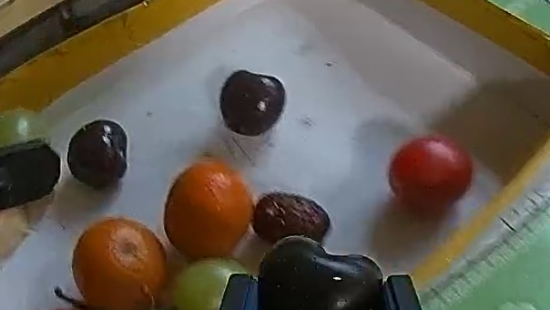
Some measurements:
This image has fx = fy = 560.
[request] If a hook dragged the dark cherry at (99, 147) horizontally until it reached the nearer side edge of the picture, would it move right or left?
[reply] left
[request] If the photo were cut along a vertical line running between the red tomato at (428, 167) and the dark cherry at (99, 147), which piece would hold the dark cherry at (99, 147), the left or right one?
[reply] left
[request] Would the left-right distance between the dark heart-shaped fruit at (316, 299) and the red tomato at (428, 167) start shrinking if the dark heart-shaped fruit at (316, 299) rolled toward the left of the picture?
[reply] no
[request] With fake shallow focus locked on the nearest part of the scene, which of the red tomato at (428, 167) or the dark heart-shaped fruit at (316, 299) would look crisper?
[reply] the dark heart-shaped fruit
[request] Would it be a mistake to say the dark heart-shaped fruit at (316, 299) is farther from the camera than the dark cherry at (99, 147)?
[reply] yes
